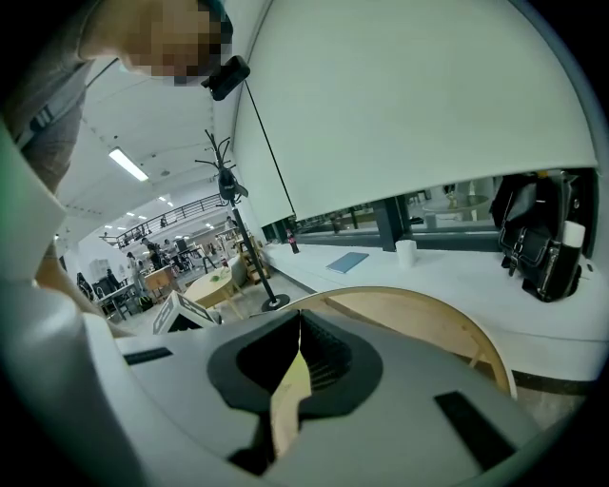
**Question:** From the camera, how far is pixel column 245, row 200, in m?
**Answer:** 2.869 m

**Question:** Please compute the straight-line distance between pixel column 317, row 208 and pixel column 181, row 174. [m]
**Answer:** 4.179 m

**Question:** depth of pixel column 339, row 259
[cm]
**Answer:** 86.2 cm

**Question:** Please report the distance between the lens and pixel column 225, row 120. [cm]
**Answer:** 178.8 cm

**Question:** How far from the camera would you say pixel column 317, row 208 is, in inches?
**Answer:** 40.5 in

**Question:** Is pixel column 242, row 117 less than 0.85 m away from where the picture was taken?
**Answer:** no

